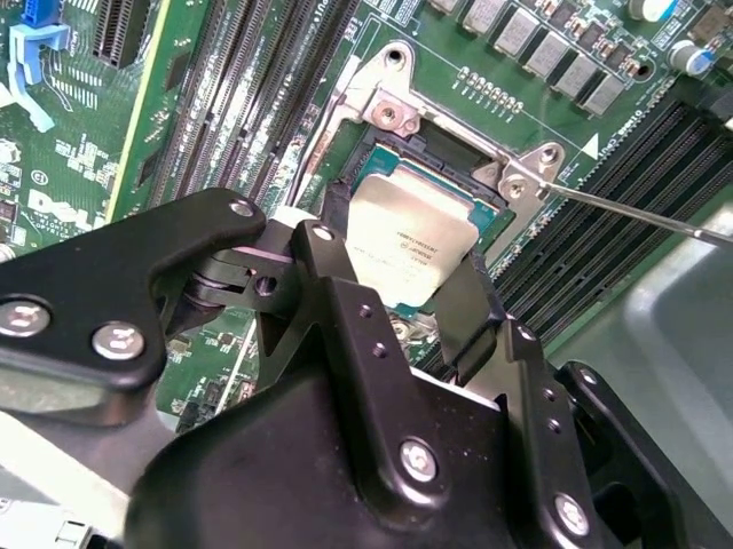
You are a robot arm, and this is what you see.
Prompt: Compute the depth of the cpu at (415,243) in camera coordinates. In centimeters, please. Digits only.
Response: 14.9

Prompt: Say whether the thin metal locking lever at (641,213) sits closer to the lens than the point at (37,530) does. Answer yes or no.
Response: Yes.

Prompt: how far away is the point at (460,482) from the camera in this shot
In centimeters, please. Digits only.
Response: 7.3

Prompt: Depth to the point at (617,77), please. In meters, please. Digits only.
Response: 0.123

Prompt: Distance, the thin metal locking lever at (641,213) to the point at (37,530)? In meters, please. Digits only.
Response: 0.280

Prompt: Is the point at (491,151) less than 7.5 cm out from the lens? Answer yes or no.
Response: No.

